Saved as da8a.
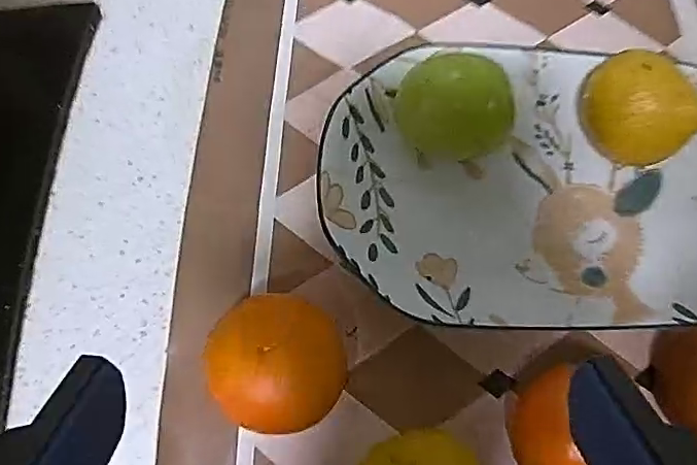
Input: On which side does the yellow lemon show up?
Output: right
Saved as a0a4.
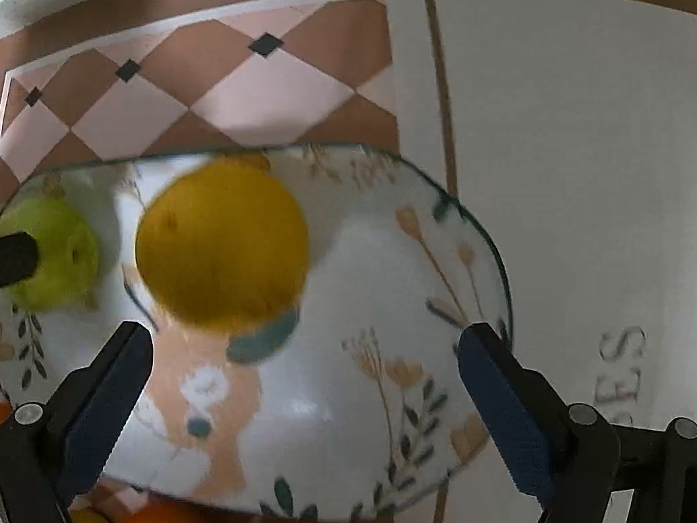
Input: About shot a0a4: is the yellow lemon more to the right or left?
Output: left
